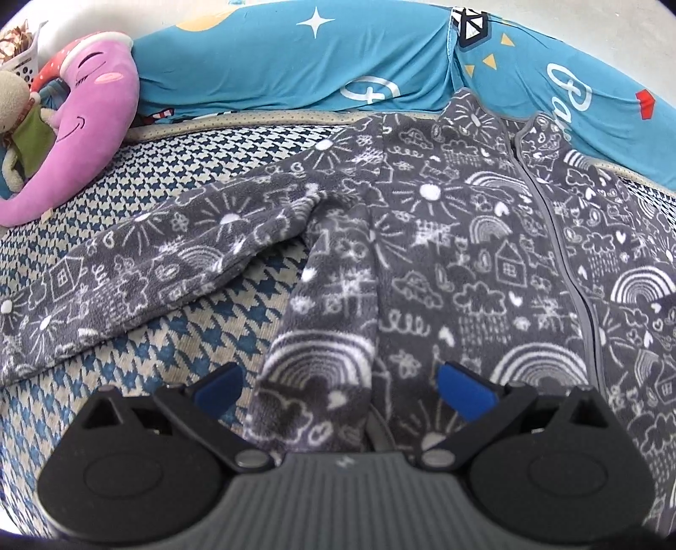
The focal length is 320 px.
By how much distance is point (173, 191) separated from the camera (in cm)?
27.8

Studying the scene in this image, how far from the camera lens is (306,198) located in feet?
0.652

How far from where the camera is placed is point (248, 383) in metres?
0.166

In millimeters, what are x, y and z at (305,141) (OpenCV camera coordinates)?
(-44, -165, 319)

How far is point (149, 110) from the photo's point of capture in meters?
0.378

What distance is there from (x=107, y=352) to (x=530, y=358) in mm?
280

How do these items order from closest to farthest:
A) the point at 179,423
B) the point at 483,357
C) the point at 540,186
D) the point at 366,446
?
the point at 179,423
the point at 366,446
the point at 483,357
the point at 540,186

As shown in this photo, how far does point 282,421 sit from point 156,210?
0.198 m

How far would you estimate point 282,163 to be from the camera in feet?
0.906

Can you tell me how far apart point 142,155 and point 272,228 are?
0.303 m

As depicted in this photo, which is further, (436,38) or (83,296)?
(436,38)

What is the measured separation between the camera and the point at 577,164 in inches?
10.59

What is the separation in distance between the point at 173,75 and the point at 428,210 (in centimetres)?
44.1

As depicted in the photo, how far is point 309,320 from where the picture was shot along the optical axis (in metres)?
0.161

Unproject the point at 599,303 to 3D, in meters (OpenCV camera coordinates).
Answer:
(0.189, 0.009, 0.177)

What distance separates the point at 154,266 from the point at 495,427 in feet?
0.707

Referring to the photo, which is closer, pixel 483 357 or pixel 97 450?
pixel 97 450

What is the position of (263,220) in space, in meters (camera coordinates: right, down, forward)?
(-0.057, -0.050, 0.214)

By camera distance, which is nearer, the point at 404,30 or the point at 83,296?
the point at 83,296

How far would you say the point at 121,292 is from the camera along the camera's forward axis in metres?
0.176

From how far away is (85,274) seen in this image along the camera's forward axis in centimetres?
20.3

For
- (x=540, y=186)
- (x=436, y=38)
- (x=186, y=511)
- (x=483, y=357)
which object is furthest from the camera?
(x=436, y=38)

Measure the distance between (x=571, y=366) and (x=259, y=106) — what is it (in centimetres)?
45.1
